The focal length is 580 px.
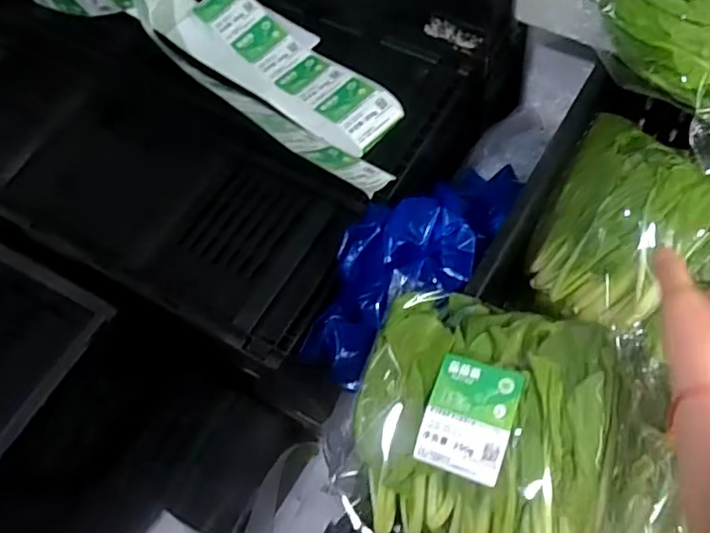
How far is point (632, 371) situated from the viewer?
42.2 cm

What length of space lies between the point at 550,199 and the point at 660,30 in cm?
20.8

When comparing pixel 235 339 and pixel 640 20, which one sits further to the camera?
pixel 235 339

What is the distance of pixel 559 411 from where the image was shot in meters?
0.395

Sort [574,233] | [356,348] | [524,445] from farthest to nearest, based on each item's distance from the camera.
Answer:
[574,233], [356,348], [524,445]

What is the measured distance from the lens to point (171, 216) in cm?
63.3

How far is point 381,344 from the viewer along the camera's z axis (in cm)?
45.8

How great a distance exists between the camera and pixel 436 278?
0.524 m

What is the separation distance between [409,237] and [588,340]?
0.181 meters

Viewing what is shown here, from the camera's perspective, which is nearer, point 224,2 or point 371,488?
point 371,488

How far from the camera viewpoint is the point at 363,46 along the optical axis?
0.697 metres

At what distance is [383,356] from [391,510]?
0.113 metres

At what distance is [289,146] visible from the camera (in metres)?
0.590

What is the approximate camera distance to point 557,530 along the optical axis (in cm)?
38.5

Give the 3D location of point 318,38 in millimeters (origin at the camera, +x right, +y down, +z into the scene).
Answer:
(-41, -274, 706)

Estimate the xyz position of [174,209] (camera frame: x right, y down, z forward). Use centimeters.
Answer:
(-18.6, -6.1, 63.7)

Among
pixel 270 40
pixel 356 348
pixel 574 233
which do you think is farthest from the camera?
pixel 270 40

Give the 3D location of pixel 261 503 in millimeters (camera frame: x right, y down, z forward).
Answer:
(-181, 469, 1201)

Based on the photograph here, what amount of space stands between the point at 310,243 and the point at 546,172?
25.0 centimetres

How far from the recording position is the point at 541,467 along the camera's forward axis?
1.274 feet

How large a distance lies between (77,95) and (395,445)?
21.56 inches

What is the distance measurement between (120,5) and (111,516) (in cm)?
62.8
